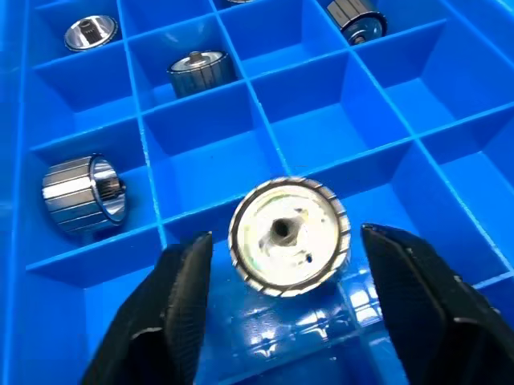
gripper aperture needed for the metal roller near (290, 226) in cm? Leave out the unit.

4.0

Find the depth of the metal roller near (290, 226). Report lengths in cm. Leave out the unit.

10.6

